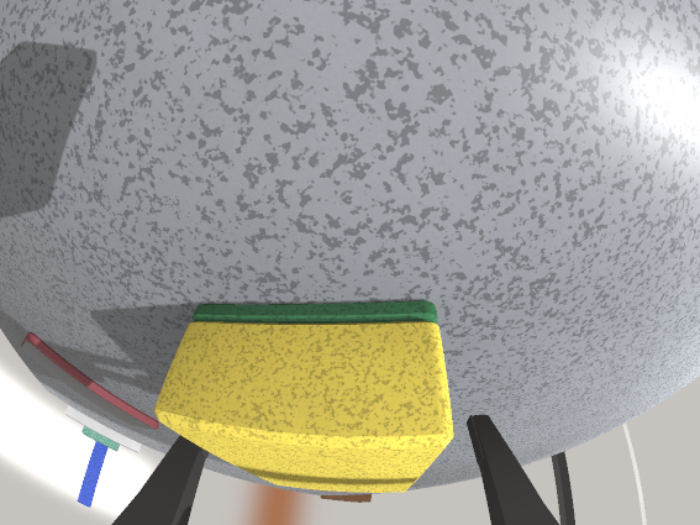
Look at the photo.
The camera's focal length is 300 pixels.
Checking: how far is the surface at (x=340, y=229) from my camera right now? Report lengths in meters.
Answer:
0.064
Checking: how far is the phone at (x=85, y=383) from my camera right now? Report lengths in meters.
Answer:
0.157
Checking: how far is the surface at (x=4, y=218) from my camera right now? Report lengths in meters.
Answer:
0.061
Checking: how far is the sponge at (x=314, y=392) from my camera right now? Report lengths in meters.
Answer:
0.060
Checking: how far is the surface at (x=147, y=390) from my camera right now? Report lengths in meters.
Answer:
0.151
Checking: how far is the surface at (x=132, y=304) from my camera right now? Report lengths in meters.
Answer:
0.088
So how far is the phone at (x=85, y=383) from the sponge at (x=314, y=392)? Report lengths in meters.
Answer:
0.234
